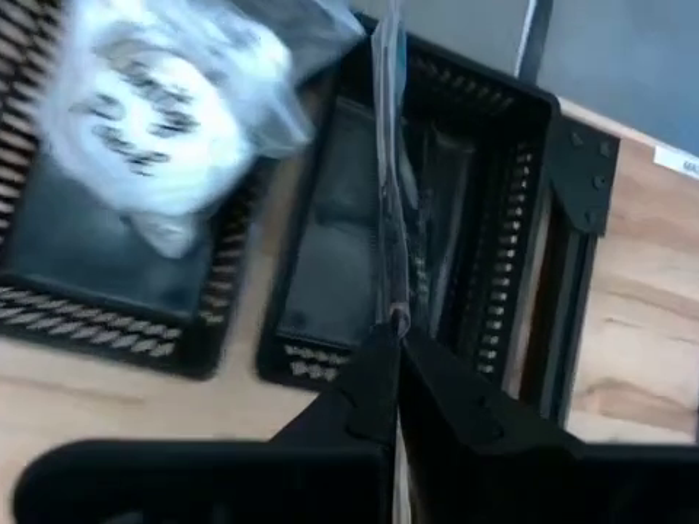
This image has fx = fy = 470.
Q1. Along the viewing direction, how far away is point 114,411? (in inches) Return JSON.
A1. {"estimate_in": 8.4}

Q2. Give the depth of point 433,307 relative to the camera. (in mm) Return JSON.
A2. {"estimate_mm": 244}

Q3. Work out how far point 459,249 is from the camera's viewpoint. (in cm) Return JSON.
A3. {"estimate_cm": 25.0}

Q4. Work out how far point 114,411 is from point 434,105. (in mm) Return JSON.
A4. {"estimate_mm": 209}

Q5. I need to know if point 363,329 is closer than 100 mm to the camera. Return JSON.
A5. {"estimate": false}

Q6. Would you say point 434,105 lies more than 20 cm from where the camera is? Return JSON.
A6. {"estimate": true}

